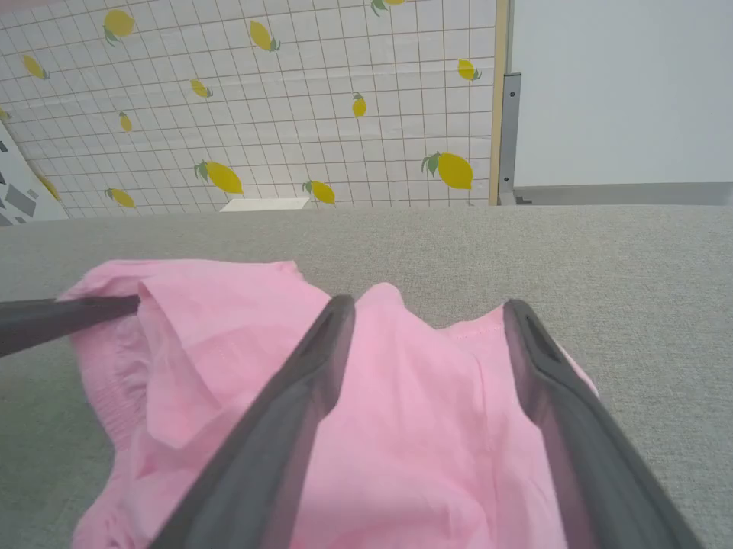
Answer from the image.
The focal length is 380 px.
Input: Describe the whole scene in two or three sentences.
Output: A crumpled pink piece of fabric lies on a grey surface, with dark gripper fingers reaching in over it. Behind the surface stands a white gridded panel decorated with yellow lemons, next to a plain white panel.
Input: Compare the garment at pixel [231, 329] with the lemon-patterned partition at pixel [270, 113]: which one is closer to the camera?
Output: the garment
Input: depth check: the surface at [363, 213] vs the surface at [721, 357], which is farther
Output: the surface at [363, 213]
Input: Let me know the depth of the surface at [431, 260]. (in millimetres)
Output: 308 millimetres
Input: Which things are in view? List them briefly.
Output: Pink fabric, grey surface, gripper fingers, lemon-patterned panel, white panel
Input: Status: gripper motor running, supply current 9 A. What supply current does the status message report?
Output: 9 A
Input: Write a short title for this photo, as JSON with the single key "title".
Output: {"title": "Gripper Over Crumpled Pink Fabric"}
